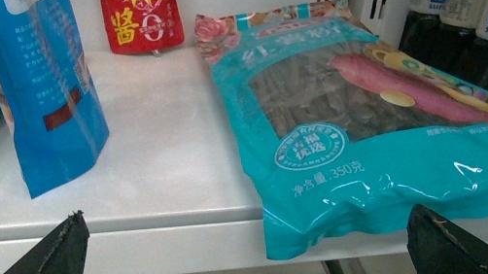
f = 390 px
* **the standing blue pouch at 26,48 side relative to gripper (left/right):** Left
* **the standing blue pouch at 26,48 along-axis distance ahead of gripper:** 130mm
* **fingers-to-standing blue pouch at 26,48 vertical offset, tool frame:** Up by 10mm
